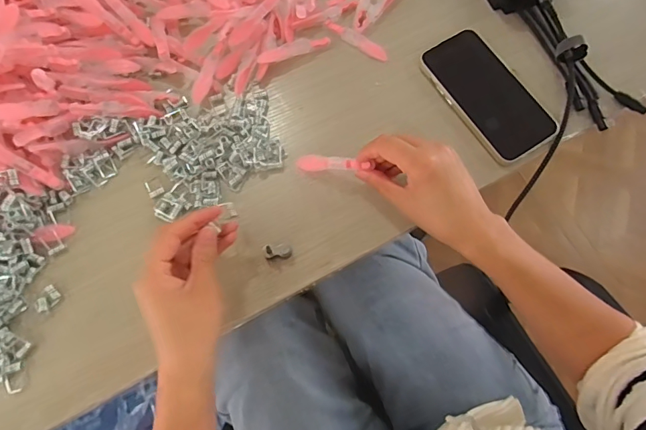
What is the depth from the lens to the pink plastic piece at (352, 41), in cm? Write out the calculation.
Opposite edges: (326, 22), (386, 59)
Real size across the view ≈ 7.6 cm
Apparent size = sqrt((386 - 326)^2 + (59 - 22)^2) = 70 px
Focal length ≈ 420 px
Depth = focal length * real size / apparent size = 420 * 7.6 / 70 = 45.6 cm
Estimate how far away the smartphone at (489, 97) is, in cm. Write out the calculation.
Opposite edges: (441, 42), (534, 150)
Real size across the view ≈ 14.1 cm
Apparent size = sqrt((534 - 441)^2 + (150 - 42)^2) = 143 px
Depth = focal length * real size / apparent size = 420 * 14.1 / 143 = 41.4 cm
